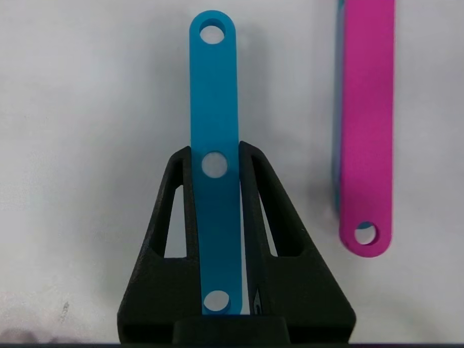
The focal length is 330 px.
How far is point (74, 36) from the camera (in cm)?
15.4
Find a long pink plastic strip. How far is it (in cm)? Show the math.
Location: (369, 4)
Opposite edges: (341, 120), (392, 121)
Span in the image = sqrt((392 - 341)^2 + (121 - 120)^2) = 51 px
Physical span ≈ 2.1 cm
Depth = focal length * physical span / span in the image = 330 * 2.1 / 51 = 13.6 cm
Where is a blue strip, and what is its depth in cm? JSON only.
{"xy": [213, 57], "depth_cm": 12.9}
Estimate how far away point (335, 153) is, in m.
0.149
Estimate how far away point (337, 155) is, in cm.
14.8
